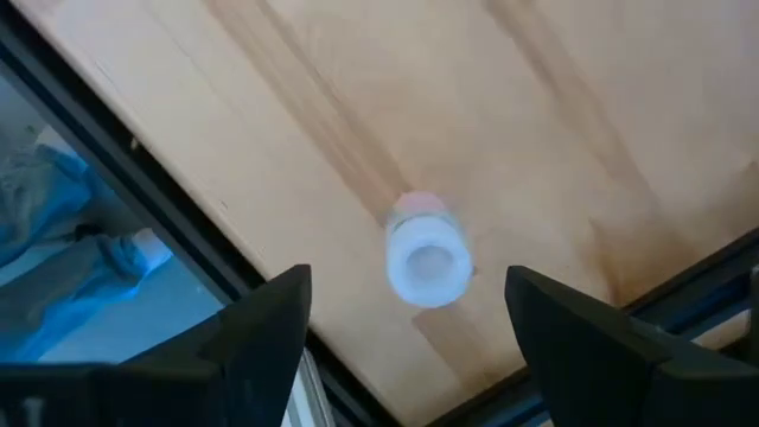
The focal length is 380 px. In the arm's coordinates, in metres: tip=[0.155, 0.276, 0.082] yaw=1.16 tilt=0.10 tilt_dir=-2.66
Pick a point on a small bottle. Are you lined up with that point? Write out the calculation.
Small bottle: at (423, 257)
Spot straight below the gripper: (411, 230)
Offset right in the image ≈ 0.005 m
Offset up in the image ≈ -0.009 m
Image right, in the arm's axes = (cos(yaw), sin(yaw)) = (cos(1.16), sin(1.16)) = (0.399, 0.917)
Image up, in the arm's axes = (-sin(yaw), cos(yaw)) = (-0.917, 0.399)
Move = offset right × image right + offset up × image up = 0.005 × (0.399, 0.917) + (-0.009) × (-0.917, 0.399) = (0.010, 0.001) m
Goal = tip + move = (0.155, 0.276) + (0.010, 0.001) = (0.165, 0.277) m
Length of the move = √(0.010² + 0.001²) = 0.010 m
Lined up (within 0.02 m)? 0.010 < 0.02, so yes
